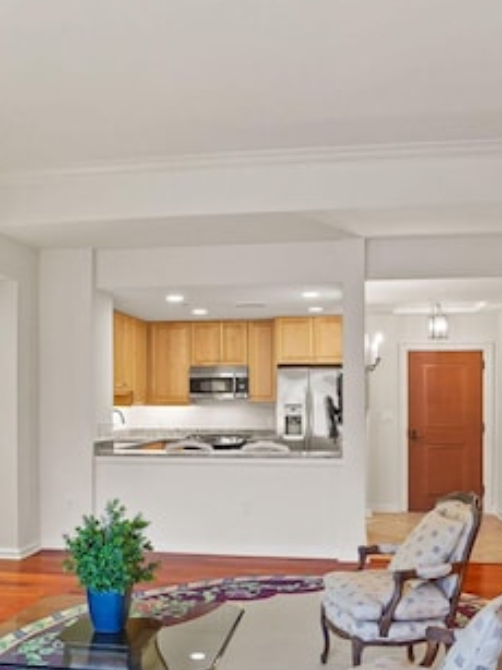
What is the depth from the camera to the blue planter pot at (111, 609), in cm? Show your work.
Edges: (108, 590), (108, 635)
Actual size across the line of sight ≈ 18.2 cm
Size in pixels = 635 - 590 = 45 px
Focal length ≈ 730 px
Depth = focal length × actual size / size in pixels = 730 × 18.2 / 45 = 295.2 cm
